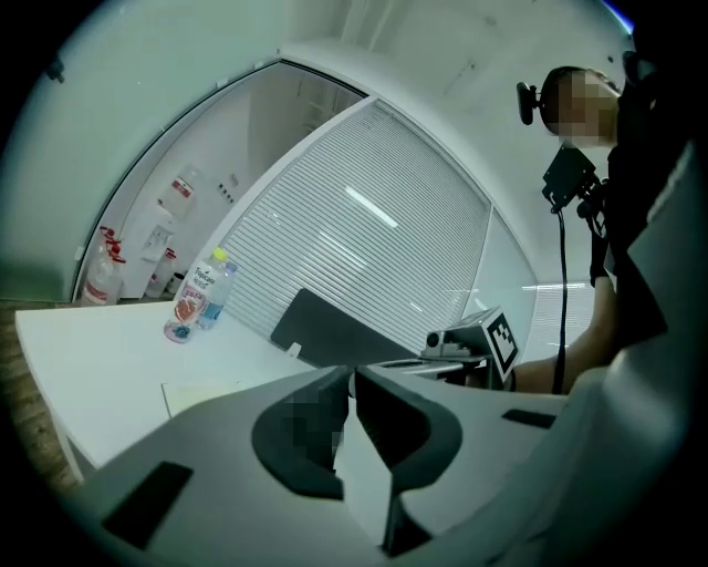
Query: Quick check: how far is the open notebook near (211,393) from point (336,166)? In m, please.
Result: 0.944 meters
Query: What distance is there between point (496,195) and point (249,157)? In m, please.
Result: 2.832 meters
Query: Check whether point (496,195) lies at a greater depth than the open notebook near (211,393). Reply YES or NO.
Result: YES
Query: Compute the depth of point (499,258) in camera coordinates. In m, please.
Result: 1.094 meters
